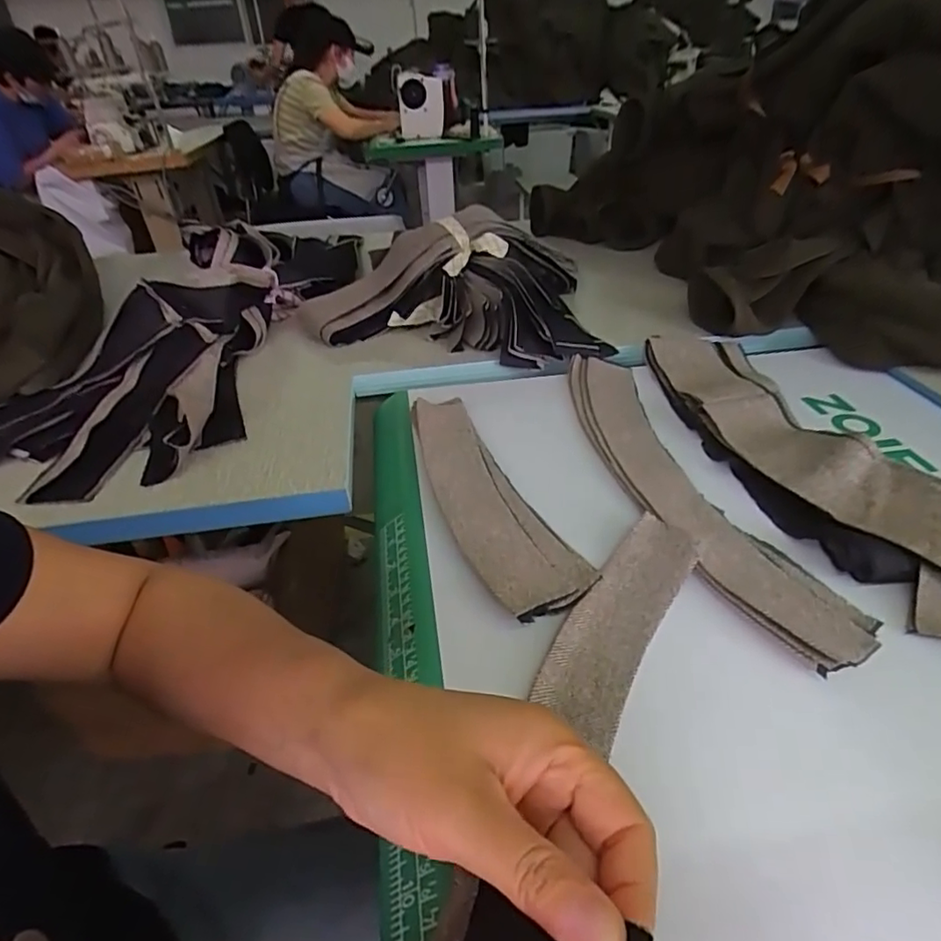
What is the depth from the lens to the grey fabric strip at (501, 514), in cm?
46.2
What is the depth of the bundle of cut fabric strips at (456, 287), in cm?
72.2
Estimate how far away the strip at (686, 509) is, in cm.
47.5
